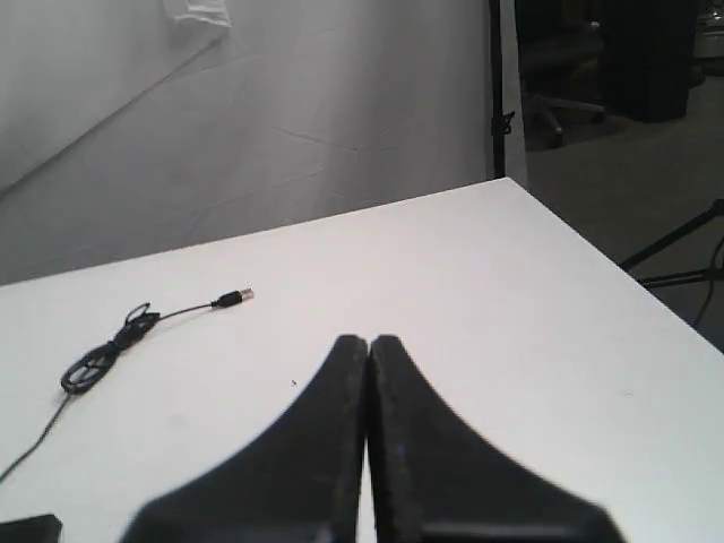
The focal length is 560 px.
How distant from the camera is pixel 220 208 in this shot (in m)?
1.07

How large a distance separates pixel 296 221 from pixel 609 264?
2.343 ft

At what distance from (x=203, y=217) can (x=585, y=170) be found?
6.210ft

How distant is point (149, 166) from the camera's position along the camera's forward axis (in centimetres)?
101.7

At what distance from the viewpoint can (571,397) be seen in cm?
35.6

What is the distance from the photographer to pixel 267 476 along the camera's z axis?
63 millimetres

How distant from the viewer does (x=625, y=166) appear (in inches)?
94.95

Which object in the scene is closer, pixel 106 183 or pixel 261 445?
pixel 261 445

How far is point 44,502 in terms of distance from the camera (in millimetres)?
348

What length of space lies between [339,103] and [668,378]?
2.555 ft

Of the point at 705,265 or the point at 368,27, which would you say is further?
the point at 705,265

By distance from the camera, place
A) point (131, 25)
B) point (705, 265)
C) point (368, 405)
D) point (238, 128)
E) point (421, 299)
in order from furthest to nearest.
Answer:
point (705, 265), point (238, 128), point (131, 25), point (421, 299), point (368, 405)

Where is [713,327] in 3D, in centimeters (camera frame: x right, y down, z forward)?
(94.6, 21.1, 151.2)

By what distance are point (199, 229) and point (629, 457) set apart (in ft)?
3.01

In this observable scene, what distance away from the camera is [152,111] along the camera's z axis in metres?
0.97

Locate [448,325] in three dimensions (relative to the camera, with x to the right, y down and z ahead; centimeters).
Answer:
(6.9, 6.1, 44.2)

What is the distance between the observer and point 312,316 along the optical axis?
48.5 centimetres

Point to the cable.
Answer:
(108, 350)
